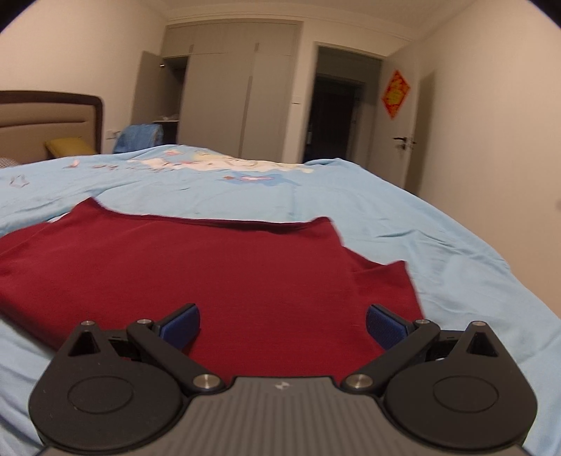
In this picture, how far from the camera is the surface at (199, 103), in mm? 2726 mm
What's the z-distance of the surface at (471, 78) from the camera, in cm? 141.9 cm
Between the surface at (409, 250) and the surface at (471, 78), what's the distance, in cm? 222.0 cm
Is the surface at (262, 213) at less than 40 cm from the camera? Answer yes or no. no
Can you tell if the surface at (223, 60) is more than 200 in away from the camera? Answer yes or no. no
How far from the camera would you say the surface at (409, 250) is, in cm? 39.3 cm
